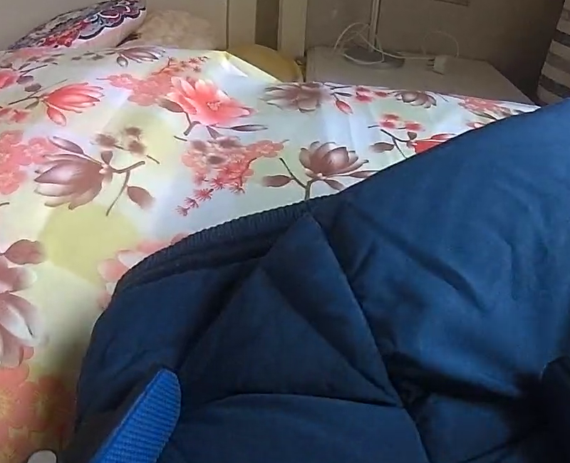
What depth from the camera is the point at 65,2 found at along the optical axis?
3.145 ft

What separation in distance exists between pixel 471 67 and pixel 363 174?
0.892m

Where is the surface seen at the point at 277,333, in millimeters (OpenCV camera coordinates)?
(-2, 26, 110)

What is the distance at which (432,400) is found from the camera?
0.096 metres

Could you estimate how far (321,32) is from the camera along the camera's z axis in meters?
1.048

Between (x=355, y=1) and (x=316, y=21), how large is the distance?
113mm

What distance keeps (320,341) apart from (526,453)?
0.058m

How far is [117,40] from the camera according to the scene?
78.5 cm

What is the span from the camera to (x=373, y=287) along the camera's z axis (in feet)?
0.362

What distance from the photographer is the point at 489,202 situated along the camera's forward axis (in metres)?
0.123

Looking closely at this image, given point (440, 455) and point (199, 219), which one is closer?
point (440, 455)

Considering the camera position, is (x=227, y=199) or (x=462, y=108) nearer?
(x=227, y=199)

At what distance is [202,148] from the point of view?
34.1 cm

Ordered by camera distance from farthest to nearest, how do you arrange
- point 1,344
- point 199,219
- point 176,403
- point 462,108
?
point 462,108 → point 199,219 → point 1,344 → point 176,403

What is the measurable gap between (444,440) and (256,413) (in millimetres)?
45

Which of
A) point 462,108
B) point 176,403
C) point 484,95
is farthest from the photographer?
point 484,95

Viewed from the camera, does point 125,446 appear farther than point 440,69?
No

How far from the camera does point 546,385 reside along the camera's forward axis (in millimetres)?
91

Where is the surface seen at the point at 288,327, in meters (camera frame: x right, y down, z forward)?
(0.001, 0.024, 0.110)

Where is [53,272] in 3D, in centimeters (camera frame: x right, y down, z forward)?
(-12.1, 2.0, 20.5)

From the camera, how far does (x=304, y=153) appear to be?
0.342 meters

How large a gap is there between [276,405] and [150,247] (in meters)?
0.174
